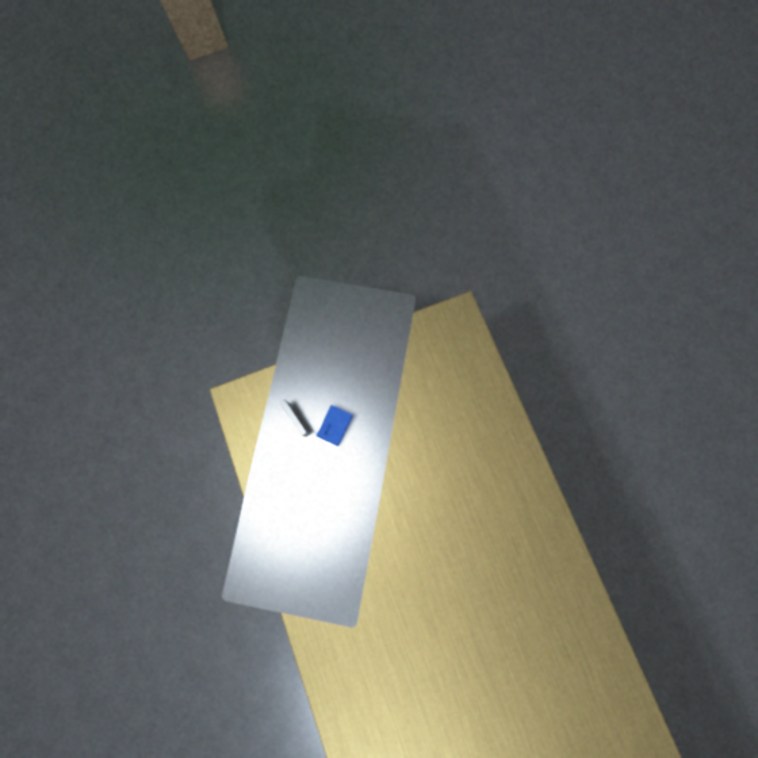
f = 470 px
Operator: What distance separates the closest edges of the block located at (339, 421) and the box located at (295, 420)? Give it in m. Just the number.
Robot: 0.01
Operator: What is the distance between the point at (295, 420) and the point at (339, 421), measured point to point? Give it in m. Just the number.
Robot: 0.08
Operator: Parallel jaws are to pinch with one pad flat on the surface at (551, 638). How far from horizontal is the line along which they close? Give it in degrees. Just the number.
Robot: 90
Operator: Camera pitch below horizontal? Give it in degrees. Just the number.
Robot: 79
